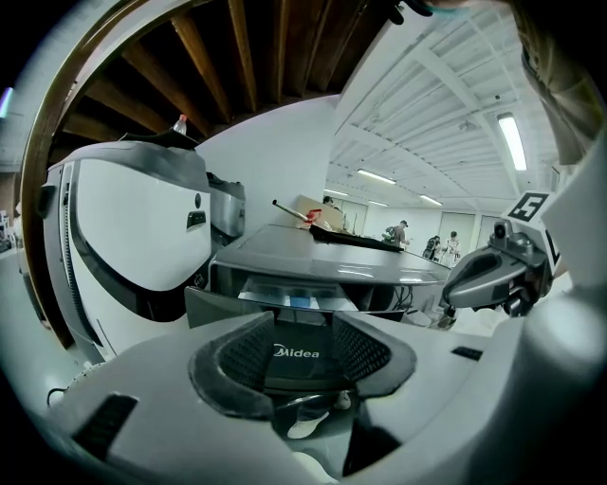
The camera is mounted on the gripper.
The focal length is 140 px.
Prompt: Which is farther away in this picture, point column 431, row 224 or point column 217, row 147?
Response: Point column 431, row 224.

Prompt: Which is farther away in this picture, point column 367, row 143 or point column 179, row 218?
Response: Point column 367, row 143.

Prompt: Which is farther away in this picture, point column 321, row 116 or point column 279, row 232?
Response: Point column 321, row 116.

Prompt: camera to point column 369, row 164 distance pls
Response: 3.11 m.

